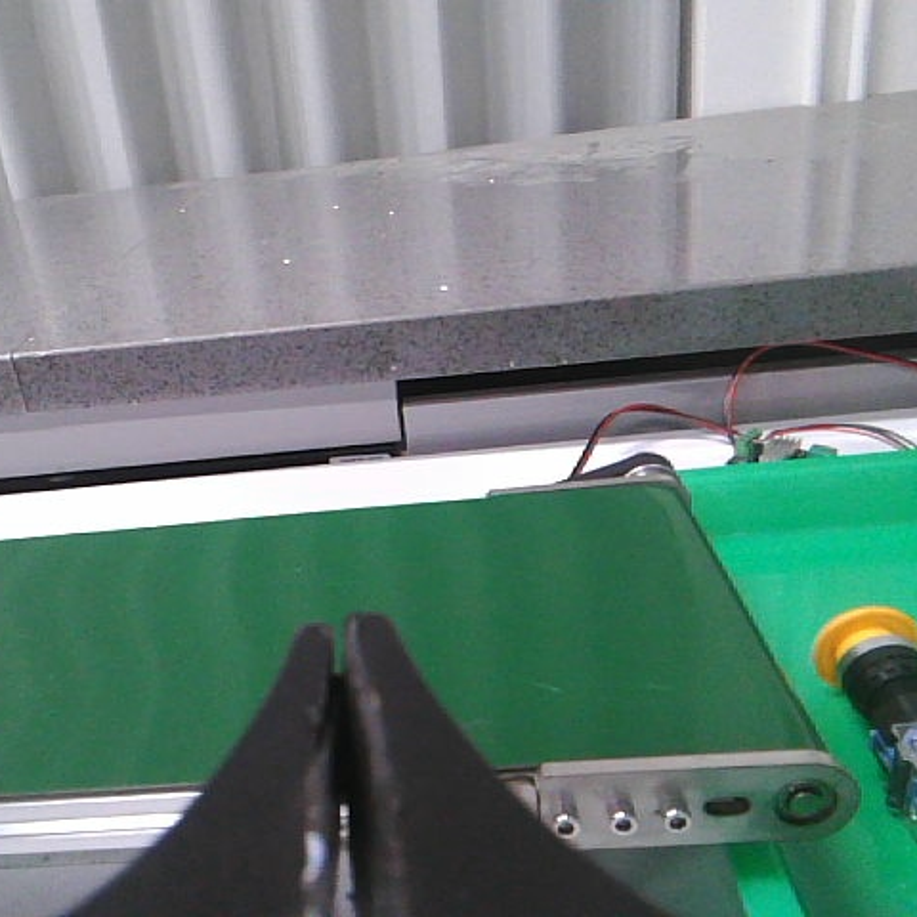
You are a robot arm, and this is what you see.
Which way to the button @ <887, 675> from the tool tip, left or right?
right
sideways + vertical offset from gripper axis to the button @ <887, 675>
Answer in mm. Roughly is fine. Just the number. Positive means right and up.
187, -122
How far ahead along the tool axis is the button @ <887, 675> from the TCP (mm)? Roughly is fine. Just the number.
183
